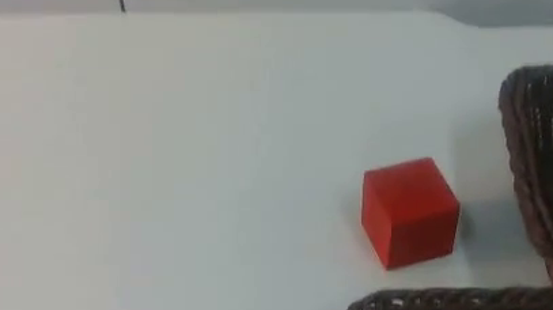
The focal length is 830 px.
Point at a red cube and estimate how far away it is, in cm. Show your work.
Position in the image: (411, 211)
Edges: (397, 165), (422, 260)
Apparent size = √((422 − 397)² + (260 − 165)²) = 98 px
Real size ≈ 6.5 cm
Distance = focal length × real size / apparent size = 830 × 6.5 / 98 = 55.1 cm
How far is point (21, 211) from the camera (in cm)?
57.0
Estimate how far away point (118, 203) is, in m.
0.580
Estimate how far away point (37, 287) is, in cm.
53.1
